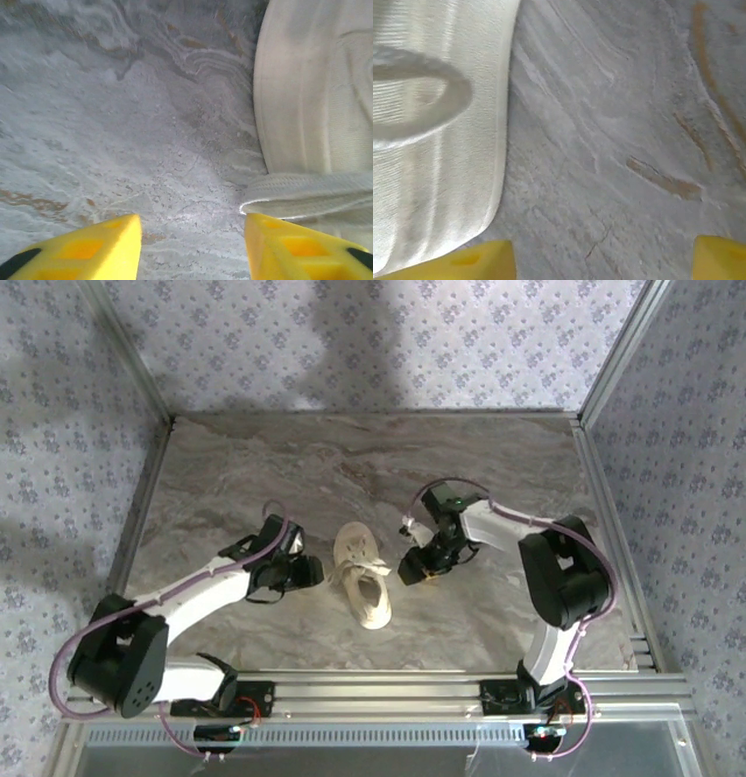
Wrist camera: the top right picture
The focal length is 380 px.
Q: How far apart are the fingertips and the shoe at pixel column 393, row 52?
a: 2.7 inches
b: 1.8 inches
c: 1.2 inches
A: a
